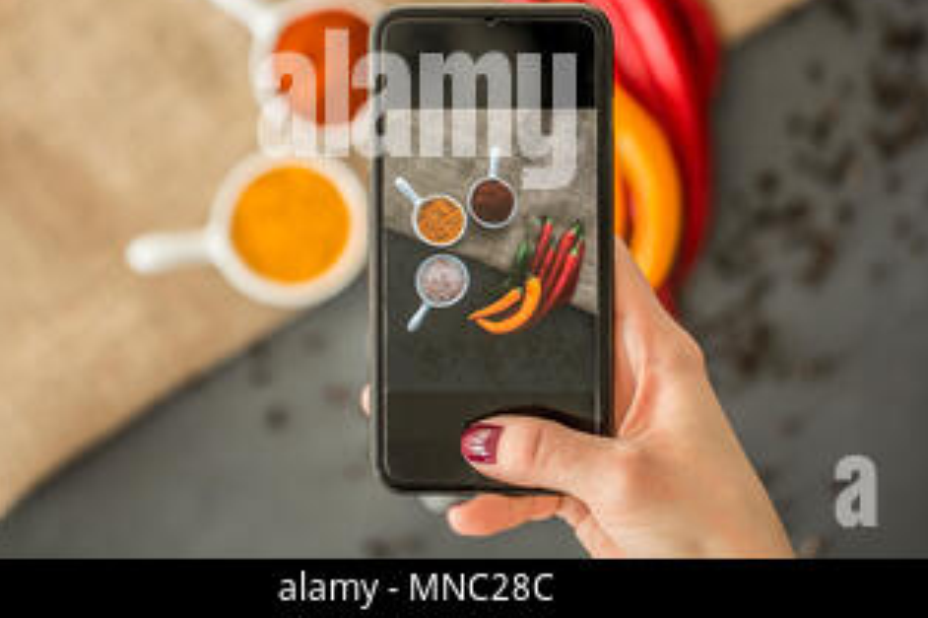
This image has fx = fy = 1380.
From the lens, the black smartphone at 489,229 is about 44.6 centimetres away.
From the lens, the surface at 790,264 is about 60.5 centimetres away.
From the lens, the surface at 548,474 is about 43.4 centimetres away.
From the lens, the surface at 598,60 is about 43.9 centimetres away.
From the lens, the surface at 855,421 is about 60.8 centimetres away.
